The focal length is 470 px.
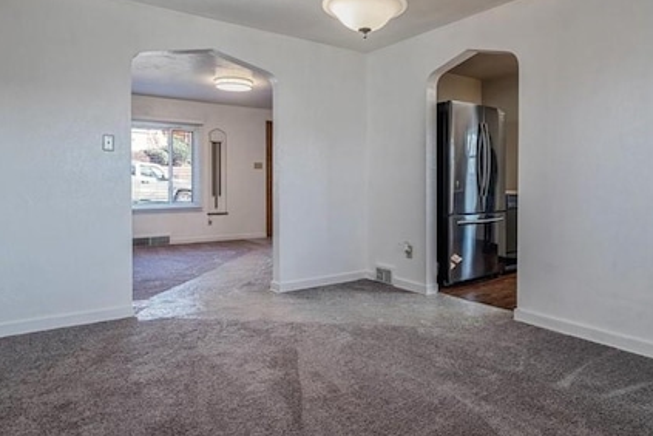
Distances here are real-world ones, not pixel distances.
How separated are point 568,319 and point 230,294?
2.90 metres

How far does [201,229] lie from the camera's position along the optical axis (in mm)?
8552

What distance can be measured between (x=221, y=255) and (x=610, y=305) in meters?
5.14

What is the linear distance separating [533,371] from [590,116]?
1.72m

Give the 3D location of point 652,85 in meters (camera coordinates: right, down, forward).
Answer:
(1.99, -0.80, 2.70)

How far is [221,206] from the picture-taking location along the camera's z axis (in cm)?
871

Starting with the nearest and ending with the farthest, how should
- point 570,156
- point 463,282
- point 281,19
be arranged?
point 570,156 → point 281,19 → point 463,282

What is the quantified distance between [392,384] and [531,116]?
87.5 inches

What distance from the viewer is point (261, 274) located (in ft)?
18.1

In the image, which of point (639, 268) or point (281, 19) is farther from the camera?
point (281, 19)

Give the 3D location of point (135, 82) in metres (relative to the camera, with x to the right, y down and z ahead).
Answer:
(-2.72, -1.95, 6.90)

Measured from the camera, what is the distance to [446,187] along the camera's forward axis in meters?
4.52

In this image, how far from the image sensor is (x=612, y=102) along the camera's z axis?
2919 millimetres

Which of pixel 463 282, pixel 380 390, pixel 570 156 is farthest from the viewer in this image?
pixel 463 282

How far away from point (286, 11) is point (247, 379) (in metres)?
2.81

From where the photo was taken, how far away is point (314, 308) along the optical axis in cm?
399

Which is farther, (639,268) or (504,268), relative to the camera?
(504,268)

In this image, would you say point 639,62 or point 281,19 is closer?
point 639,62

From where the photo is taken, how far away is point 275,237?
463 centimetres

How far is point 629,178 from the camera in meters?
2.86

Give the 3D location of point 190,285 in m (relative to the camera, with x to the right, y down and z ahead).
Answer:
(-1.37, 0.67, 5.01)

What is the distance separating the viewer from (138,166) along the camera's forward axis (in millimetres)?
8207

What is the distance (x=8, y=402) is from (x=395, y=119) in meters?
3.66
